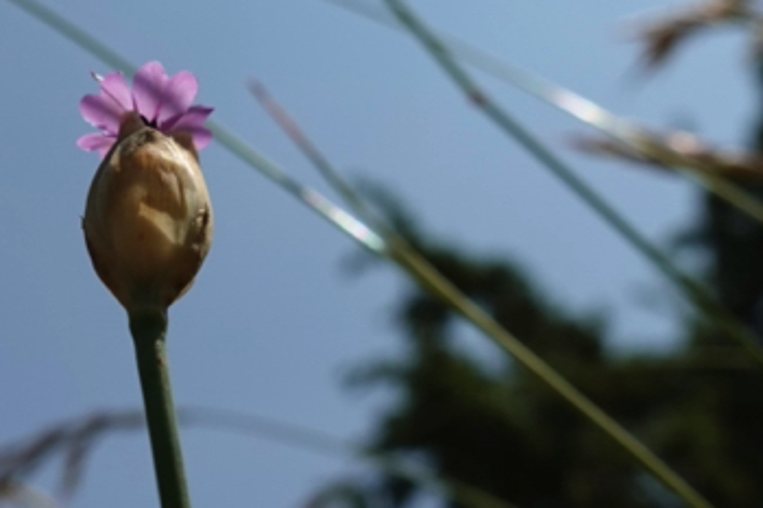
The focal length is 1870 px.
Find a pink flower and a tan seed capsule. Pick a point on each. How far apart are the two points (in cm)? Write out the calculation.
Pink flower: pixel (147, 105), depth ≈ 12.7 cm
Tan seed capsule: pixel (147, 216), depth ≈ 11.8 cm
Offset across the image ≈ 0.7 cm
Depth offset = 12.7 − 11.8 = 0.9 cm
Total distance = √(offset across the image² + depth offset²) = √(0.7² + 0.9²) = 1.1 cm
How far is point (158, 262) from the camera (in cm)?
11.6
